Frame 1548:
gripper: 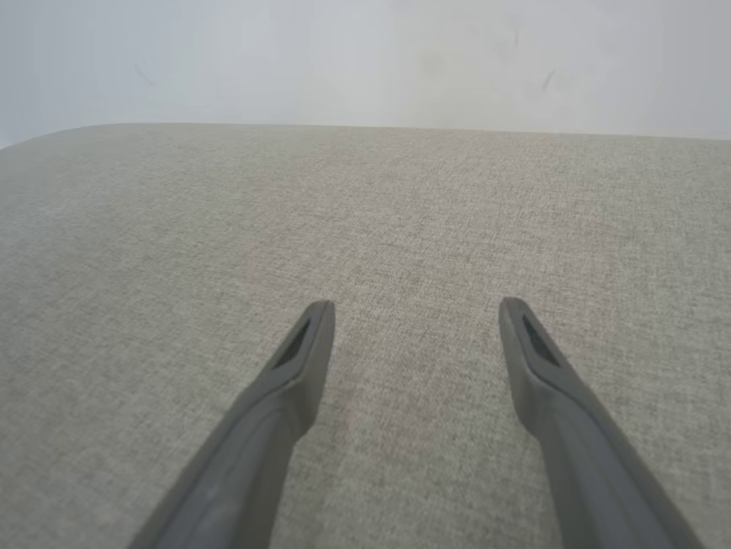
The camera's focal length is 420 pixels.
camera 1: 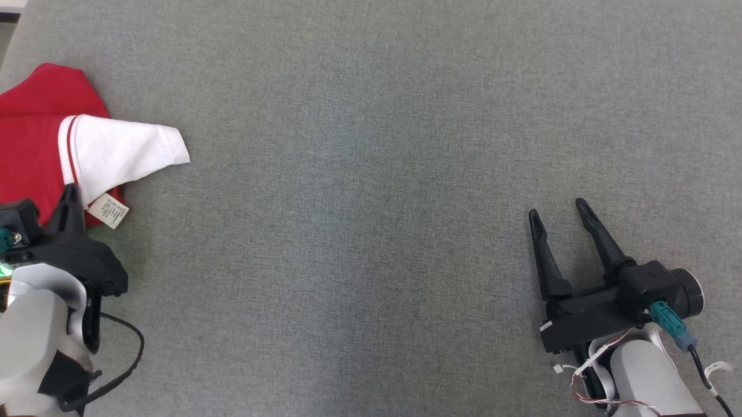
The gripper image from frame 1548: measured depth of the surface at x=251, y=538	6.3 cm.
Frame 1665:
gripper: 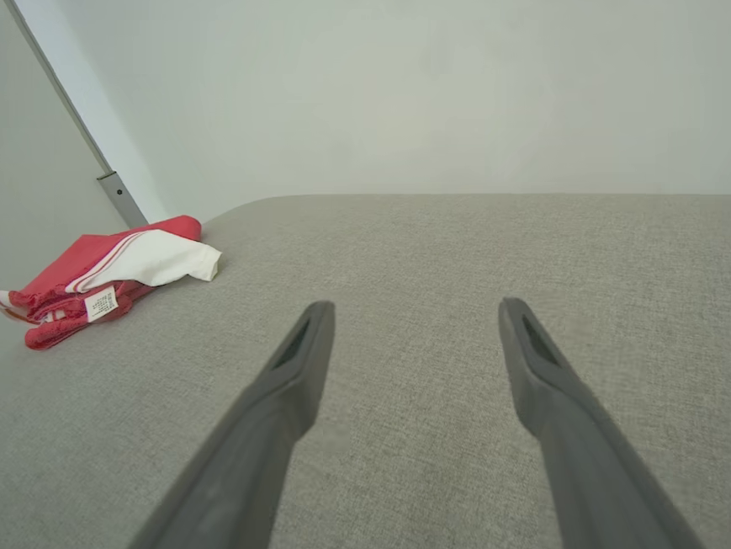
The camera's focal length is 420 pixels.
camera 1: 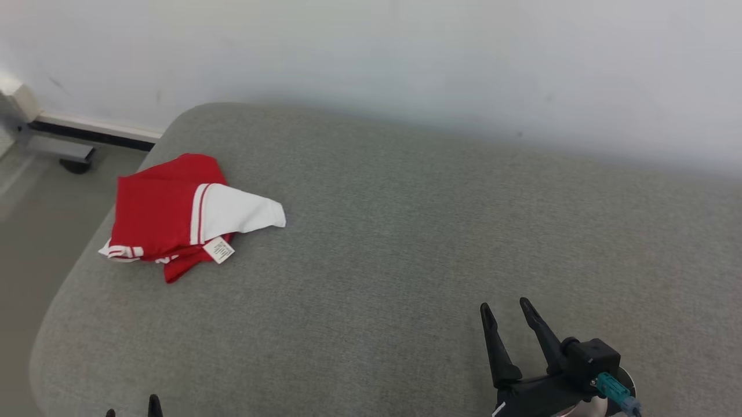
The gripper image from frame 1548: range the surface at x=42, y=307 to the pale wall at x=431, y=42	42.1 cm.
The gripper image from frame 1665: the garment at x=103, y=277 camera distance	40.7 cm.
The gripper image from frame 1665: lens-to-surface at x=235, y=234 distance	50.0 cm.
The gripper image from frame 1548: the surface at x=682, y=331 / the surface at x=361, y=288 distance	10.0 cm.
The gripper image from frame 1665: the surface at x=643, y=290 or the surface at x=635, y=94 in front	The surface at x=643, y=290.
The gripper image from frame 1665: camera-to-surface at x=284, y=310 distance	30.8 cm.
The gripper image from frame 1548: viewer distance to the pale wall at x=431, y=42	43.9 cm.
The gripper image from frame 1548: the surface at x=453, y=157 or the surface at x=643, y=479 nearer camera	The surface at x=643, y=479.
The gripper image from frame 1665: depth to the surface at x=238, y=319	32.0 cm.
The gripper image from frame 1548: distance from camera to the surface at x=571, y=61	37.9 cm.
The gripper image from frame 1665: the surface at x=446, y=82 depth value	55.8 cm.
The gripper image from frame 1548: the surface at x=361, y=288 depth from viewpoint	14.2 cm.
